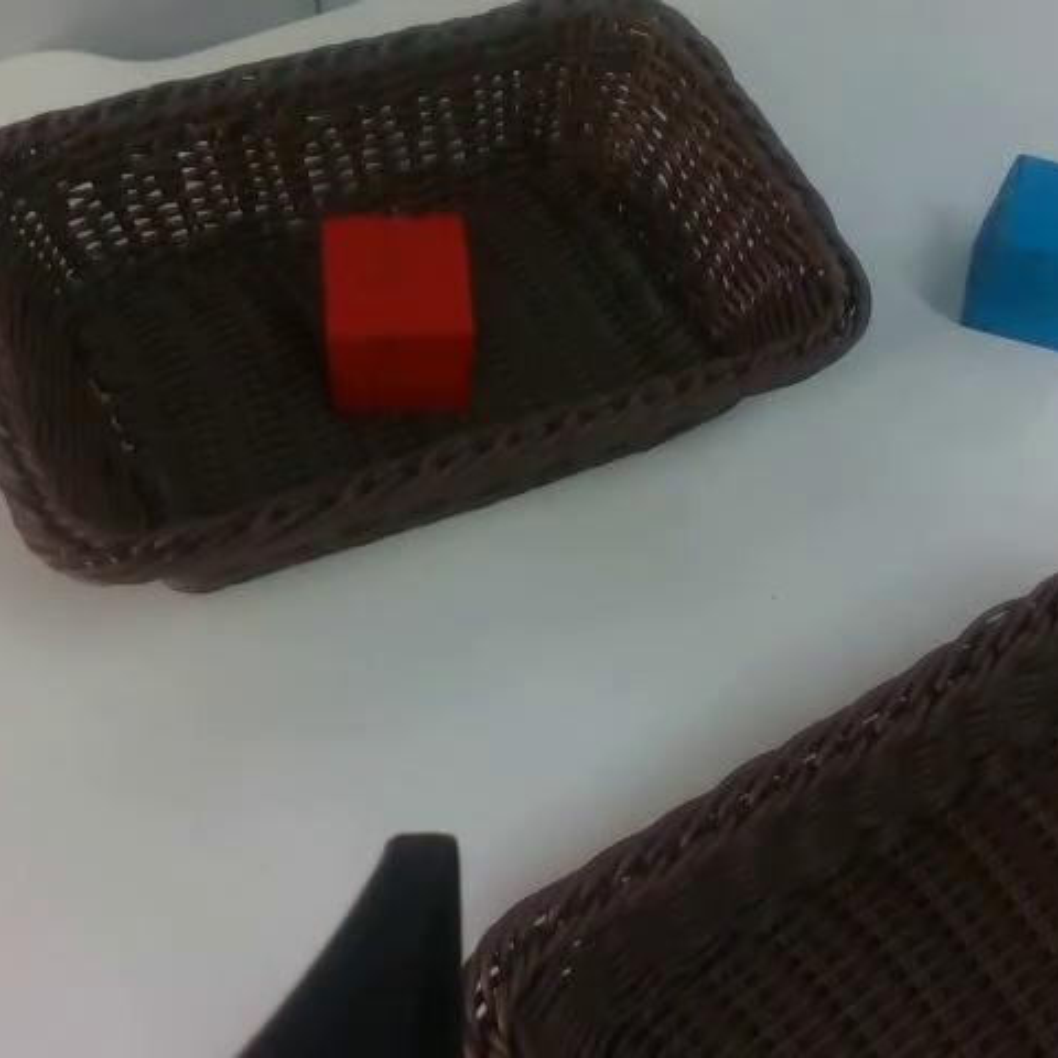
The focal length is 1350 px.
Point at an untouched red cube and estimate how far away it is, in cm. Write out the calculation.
Position in the image: (393, 270)
Opposite edges: (397, 217), (401, 411)
Apparent size = √((401 - 397)² + (411 - 217)²) = 194 px
Actual size ≈ 6.7 cm
Distance from the camera = focal length × actual size / apparent size = 1350 × 6.7 / 194 = 46.6 cm
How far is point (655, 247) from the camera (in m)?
0.537
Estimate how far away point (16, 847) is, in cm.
42.4
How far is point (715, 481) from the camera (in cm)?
50.4
